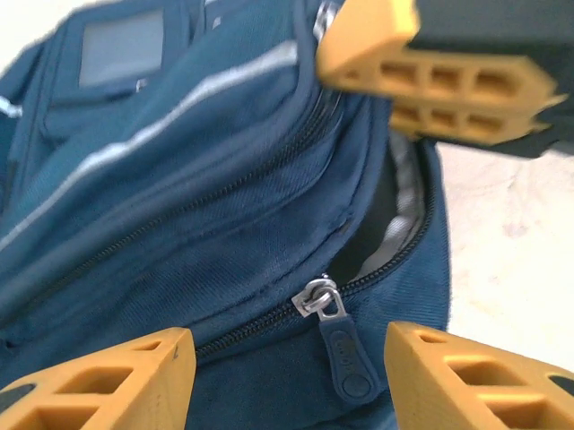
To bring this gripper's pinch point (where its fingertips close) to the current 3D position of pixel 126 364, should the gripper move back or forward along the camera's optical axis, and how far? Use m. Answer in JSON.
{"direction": "back", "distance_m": 0.021}

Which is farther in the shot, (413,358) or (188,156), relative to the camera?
(188,156)

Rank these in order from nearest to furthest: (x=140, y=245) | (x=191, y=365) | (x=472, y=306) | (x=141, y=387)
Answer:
(x=141, y=387) < (x=191, y=365) < (x=140, y=245) < (x=472, y=306)

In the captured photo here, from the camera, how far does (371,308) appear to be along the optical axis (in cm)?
10.9

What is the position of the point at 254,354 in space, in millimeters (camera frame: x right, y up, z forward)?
(-10, -47, 118)

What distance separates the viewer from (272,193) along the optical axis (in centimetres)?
10.2

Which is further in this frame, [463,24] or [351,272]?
[351,272]

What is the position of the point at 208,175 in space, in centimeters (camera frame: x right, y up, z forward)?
(-2.3, 1.2, 10.7)

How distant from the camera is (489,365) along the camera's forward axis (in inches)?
2.76

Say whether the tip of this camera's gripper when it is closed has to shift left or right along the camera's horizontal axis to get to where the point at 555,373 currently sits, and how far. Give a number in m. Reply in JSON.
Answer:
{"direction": "right", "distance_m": 0.048}

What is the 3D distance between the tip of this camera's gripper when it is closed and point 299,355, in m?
0.026

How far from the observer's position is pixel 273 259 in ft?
0.354

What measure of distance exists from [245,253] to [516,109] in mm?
81

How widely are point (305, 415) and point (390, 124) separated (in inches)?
3.93

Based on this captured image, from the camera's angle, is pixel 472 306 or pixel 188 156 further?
pixel 472 306

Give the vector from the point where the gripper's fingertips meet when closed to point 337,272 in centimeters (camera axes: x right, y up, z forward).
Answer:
(1.5, 1.7, 1.7)

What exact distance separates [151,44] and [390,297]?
0.302m

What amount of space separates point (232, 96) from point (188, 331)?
0.222 ft

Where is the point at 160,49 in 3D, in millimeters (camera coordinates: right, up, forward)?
(-107, 143, 303)

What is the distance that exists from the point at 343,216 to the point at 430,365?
4.3cm

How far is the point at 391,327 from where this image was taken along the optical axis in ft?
0.288

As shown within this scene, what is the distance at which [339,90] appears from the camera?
0.310 feet

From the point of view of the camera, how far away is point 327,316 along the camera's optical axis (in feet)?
0.350

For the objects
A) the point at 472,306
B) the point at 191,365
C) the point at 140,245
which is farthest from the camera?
the point at 472,306

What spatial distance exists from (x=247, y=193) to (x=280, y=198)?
10 millimetres

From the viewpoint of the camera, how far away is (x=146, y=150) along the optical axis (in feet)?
0.394

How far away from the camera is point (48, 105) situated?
0.891 ft
